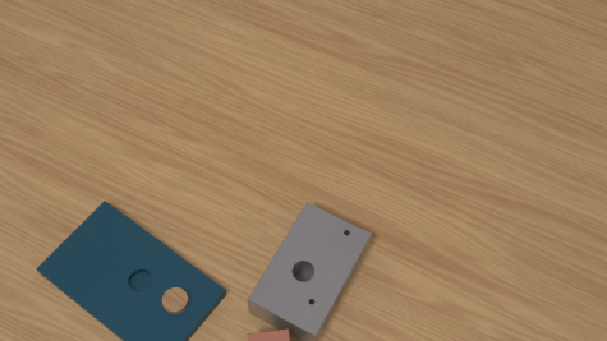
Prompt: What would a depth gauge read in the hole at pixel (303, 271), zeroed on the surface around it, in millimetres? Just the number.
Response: 29

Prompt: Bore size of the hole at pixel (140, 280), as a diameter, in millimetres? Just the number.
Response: 21

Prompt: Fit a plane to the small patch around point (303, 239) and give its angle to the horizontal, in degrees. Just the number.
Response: 0

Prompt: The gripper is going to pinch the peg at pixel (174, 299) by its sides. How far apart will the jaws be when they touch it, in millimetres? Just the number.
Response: 22

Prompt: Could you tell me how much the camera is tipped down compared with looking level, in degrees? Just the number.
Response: 60

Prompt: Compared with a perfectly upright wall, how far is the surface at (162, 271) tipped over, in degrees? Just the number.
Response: 90

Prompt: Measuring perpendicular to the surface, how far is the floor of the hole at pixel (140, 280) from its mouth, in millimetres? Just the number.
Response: 7

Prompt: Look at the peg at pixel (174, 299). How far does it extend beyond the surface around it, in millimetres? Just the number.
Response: 6

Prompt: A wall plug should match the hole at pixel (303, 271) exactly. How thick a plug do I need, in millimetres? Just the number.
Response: 19

